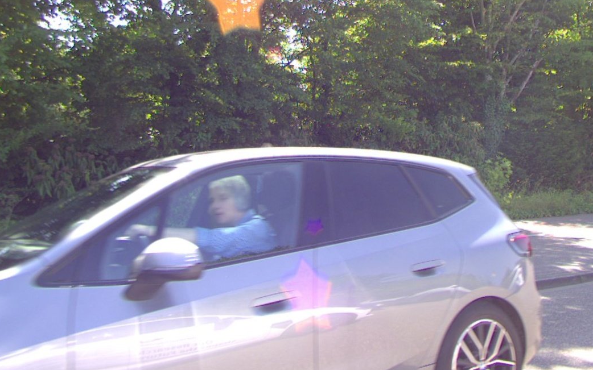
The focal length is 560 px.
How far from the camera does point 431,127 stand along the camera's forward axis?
47.2 ft

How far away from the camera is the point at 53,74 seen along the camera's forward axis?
32.0ft

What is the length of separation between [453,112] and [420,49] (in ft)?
6.90

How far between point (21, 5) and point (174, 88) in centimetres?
312

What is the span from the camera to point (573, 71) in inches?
776

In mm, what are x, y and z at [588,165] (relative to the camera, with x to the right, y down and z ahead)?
(9042, -603, 17422)

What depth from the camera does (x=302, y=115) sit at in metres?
13.6

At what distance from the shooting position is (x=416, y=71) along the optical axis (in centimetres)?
1623

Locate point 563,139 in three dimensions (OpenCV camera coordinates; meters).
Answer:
(7.89, -1.30, 16.55)

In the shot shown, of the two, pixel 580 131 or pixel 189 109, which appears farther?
pixel 580 131

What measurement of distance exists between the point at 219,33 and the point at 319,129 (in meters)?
5.09

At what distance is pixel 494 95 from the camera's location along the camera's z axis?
16661mm

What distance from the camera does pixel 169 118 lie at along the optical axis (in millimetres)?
10767

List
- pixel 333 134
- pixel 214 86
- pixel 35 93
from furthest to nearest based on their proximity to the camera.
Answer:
pixel 333 134 > pixel 214 86 > pixel 35 93

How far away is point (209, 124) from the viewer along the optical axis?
34.0 feet

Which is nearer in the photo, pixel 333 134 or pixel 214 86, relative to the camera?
pixel 214 86

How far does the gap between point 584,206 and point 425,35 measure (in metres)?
5.93

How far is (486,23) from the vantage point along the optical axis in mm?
15662

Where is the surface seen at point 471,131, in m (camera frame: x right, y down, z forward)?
(4.60, -1.38, 14.73)

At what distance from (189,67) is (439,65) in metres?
7.96

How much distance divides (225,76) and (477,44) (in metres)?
8.30

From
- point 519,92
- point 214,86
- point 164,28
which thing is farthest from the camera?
point 519,92

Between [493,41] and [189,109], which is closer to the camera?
[189,109]
